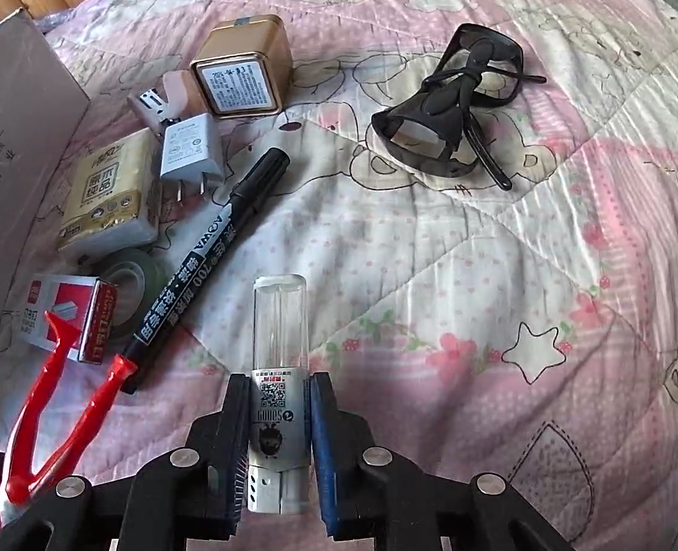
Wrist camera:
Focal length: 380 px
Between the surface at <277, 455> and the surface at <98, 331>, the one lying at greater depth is the surface at <98, 331>.
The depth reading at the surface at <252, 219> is 17.4 cm.
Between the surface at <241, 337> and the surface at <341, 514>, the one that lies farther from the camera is the surface at <241, 337>.
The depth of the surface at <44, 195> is 21.4 cm.
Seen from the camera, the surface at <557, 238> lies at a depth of 15.4 cm.
